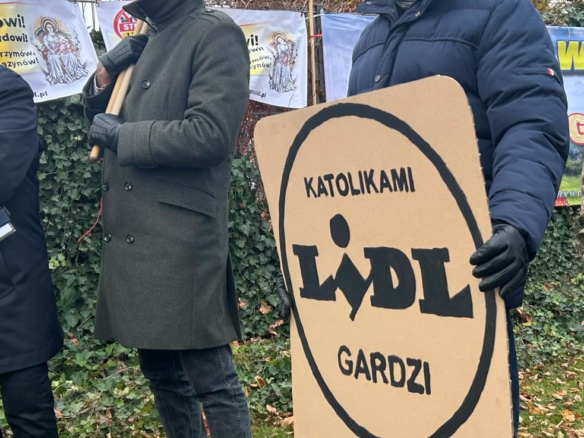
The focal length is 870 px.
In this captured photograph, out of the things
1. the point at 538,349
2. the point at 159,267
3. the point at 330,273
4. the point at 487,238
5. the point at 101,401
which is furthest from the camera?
the point at 538,349

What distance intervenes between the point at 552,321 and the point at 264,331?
9.19ft

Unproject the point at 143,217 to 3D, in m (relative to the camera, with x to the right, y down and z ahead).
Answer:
(-0.62, 0.00, 3.70)

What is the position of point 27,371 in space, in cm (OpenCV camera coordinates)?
(-109, 63, 364)

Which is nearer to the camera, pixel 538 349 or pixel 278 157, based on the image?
pixel 278 157

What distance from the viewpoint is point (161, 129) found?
3.53 m

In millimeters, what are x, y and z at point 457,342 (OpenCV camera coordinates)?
(435, 325, 2247)

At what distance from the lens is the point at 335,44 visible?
840cm

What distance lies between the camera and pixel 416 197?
91.1 inches

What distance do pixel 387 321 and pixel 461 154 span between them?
1.88ft

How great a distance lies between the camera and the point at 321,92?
882 centimetres

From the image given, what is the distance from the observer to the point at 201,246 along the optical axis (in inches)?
145

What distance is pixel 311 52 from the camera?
26.6 ft

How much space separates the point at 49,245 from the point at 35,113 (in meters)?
3.22

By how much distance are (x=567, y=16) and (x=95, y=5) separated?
5859mm

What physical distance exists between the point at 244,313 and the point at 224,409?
387cm

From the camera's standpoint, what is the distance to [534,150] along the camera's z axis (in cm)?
234

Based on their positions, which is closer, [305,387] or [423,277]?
[423,277]

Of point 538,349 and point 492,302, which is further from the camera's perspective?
point 538,349

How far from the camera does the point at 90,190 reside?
22.5ft

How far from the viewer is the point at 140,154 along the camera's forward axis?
3.56m

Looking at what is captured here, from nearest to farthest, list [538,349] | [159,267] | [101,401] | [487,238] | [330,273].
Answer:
1. [487,238]
2. [330,273]
3. [159,267]
4. [101,401]
5. [538,349]

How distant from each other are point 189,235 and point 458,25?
61.6 inches
